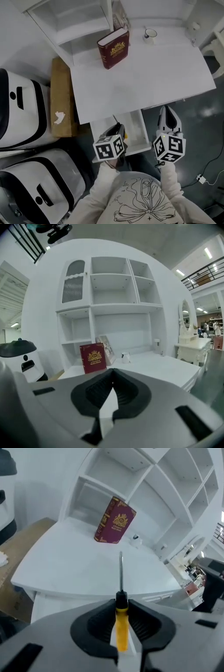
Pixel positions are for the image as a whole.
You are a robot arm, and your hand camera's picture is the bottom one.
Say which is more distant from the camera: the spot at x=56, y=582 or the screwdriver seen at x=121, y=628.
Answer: The spot at x=56, y=582
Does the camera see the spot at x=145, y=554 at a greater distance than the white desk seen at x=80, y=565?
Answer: Yes
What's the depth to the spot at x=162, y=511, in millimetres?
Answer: Approx. 635 millimetres
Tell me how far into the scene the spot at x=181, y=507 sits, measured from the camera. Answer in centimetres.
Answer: Approx. 41.5 centimetres
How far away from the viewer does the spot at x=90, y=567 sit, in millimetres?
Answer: Approx. 258 millimetres
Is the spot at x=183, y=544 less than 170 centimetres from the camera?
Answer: Yes
